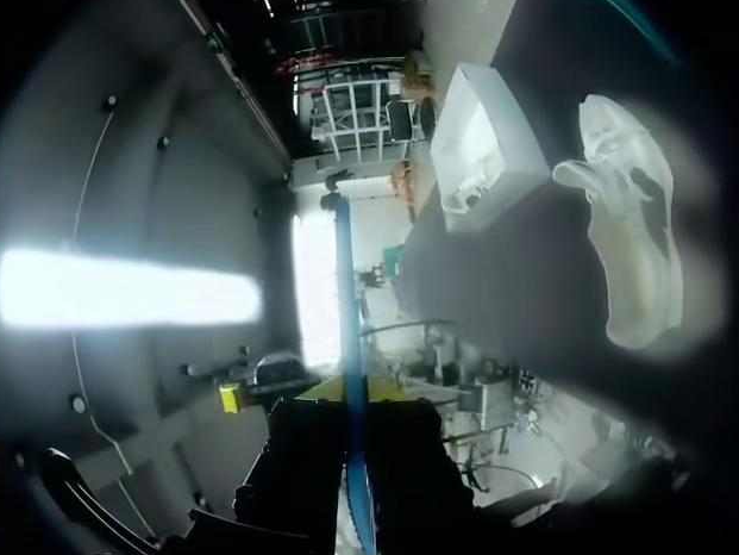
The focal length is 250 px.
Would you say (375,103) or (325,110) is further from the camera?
(325,110)

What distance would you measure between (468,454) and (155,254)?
13.626 feet

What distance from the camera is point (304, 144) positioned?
4906 millimetres

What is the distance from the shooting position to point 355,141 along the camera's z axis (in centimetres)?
449.1

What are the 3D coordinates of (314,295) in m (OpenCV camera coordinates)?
(-1.070, 0.359, 4.839)

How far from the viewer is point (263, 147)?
3.85m

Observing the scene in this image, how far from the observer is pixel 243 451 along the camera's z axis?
2705 mm

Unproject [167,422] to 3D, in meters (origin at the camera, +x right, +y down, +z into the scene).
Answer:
(-1.889, 1.357, 1.484)

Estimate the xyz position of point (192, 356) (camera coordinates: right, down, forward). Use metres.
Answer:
(-1.920, 0.855, 2.142)

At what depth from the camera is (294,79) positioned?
2256 millimetres

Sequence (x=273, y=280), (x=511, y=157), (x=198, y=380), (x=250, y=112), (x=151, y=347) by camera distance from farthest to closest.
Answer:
(x=273, y=280)
(x=250, y=112)
(x=198, y=380)
(x=151, y=347)
(x=511, y=157)

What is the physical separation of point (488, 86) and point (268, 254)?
4.96 m

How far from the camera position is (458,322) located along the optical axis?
0.98 meters

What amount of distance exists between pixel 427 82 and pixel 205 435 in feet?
16.65

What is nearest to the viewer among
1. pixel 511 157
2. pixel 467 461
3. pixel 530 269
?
pixel 511 157

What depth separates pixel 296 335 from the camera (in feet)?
15.80

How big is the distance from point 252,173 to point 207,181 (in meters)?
1.32

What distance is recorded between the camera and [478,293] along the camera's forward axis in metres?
0.76

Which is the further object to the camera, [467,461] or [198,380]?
[467,461]

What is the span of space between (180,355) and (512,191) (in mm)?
2845

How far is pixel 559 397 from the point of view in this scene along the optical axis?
42.79 inches

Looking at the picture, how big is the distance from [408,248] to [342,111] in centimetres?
314.3

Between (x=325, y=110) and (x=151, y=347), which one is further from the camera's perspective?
(x=325, y=110)
